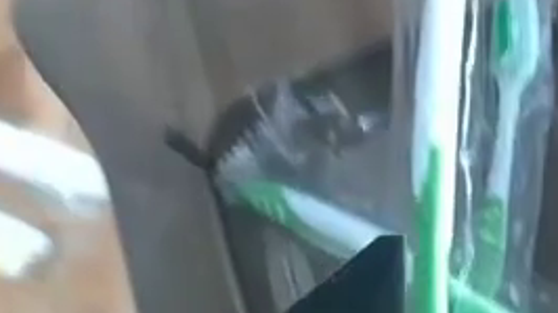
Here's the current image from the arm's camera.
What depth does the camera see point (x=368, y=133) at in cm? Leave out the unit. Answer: 20.3
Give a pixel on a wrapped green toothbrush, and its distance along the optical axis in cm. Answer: (x=439, y=122), 14.3 cm
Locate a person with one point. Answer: can't see any person
